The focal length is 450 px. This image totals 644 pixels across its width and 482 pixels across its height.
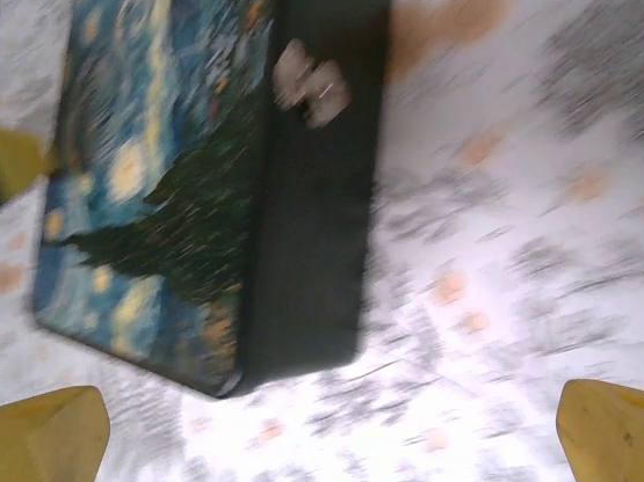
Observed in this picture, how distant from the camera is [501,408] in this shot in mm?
185

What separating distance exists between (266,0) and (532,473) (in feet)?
0.685

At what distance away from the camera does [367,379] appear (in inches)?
8.79

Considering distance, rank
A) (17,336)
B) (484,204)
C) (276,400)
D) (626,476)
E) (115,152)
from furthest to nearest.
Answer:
(17,336) → (276,400) → (115,152) → (484,204) → (626,476)

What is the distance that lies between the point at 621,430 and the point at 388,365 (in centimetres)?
14.6

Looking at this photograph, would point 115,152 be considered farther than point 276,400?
No

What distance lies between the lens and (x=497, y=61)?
0.200 meters

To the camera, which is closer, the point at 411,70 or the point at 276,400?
the point at 411,70

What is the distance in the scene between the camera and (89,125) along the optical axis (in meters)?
0.239

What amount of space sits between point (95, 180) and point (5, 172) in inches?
1.67

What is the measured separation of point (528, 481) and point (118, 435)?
0.292 meters

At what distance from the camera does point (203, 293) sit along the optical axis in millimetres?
171

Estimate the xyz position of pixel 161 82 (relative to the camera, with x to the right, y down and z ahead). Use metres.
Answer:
(-0.072, -0.071, 0.203)

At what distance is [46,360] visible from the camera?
1.389ft

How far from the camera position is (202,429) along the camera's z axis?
28.9 centimetres

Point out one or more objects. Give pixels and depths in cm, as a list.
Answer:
- small silvery latch (309, 85): 17.6 cm

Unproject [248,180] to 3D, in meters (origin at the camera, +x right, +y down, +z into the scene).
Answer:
(-0.026, -0.022, 0.164)

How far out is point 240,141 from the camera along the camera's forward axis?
16.8 centimetres
